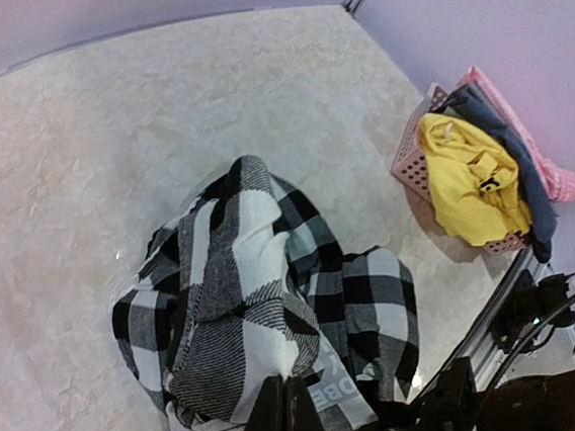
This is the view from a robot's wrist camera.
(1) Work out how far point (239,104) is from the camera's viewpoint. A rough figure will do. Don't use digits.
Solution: forty-nine centimetres
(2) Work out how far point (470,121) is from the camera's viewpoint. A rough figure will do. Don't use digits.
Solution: forty-five centimetres
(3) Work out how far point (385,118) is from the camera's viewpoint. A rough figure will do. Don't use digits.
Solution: sixty centimetres
